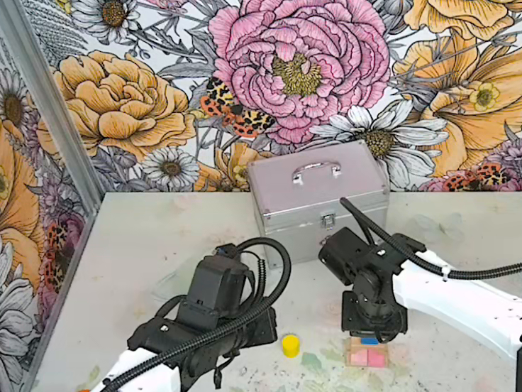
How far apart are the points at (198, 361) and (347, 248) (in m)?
0.27
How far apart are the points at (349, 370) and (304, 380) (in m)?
0.08
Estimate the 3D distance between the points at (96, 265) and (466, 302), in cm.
80.5
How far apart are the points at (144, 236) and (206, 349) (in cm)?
63.4
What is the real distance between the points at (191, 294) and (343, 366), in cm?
41.6
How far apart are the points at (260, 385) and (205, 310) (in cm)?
35.7
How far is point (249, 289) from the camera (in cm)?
66.5
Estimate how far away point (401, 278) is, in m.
0.64
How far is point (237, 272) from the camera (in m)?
0.64
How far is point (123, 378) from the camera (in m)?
0.51
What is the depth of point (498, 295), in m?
0.59
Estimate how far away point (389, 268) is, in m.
0.65
